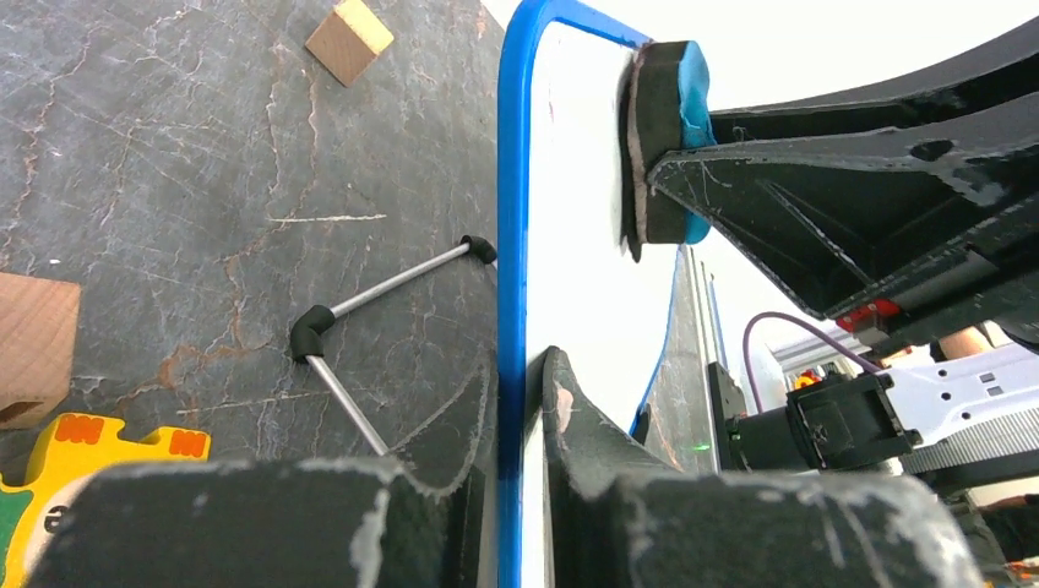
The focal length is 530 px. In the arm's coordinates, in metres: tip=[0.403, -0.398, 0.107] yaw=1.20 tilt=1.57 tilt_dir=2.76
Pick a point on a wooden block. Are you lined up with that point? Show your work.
Wooden block: pixel (37, 300)
Going straight down, the gripper lands at: (521, 361)
Error right in the picture ≈ -0.101 m
Error up in the picture ≈ 0.000 m
Picture right, in the arm's axes = (cos(yaw), sin(yaw)) = (cos(1.20), sin(1.20)) = (0.362, 0.932)
Picture up, in the arm's axes = (-sin(yaw), cos(yaw)) = (-0.932, 0.362)
Move = error right × picture right + error up × picture up = -0.101 × (0.362, 0.932) + 0.000 × (-0.932, 0.362) = (-0.037, -0.094) m
Target = tip + move = (0.403, -0.398) + (-0.037, -0.094) = (0.366, -0.492) m
Length of the move = √((-0.037)² + (-0.094)²) = 0.101 m
Lined up (within 0.02 m)? 0.101 ≥ 0.02, so no
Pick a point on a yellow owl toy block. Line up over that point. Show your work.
Yellow owl toy block: pixel (81, 447)
Going straight down, the gripper lands at: (521, 361)
Error right in the picture ≈ -0.078 m
Error up in the picture ≈ -0.025 m
Picture right, in the arm's axes = (cos(yaw), sin(yaw)) = (cos(1.20), sin(1.20)) = (0.362, 0.932)
Picture up, in the arm's axes = (-sin(yaw), cos(yaw)) = (-0.932, 0.362)
Move = error right × picture right + error up × picture up = -0.078 × (0.362, 0.932) + (-0.025) × (-0.932, 0.362) = (-0.005, -0.082) m
Target = tip + move = (0.403, -0.398) + (-0.005, -0.082) = (0.398, -0.480) m
Length of the move = √((-0.005)² + (-0.082)²) = 0.082 m
Lined up already (within 0.02 m)? 0.082 ≥ 0.02, so no
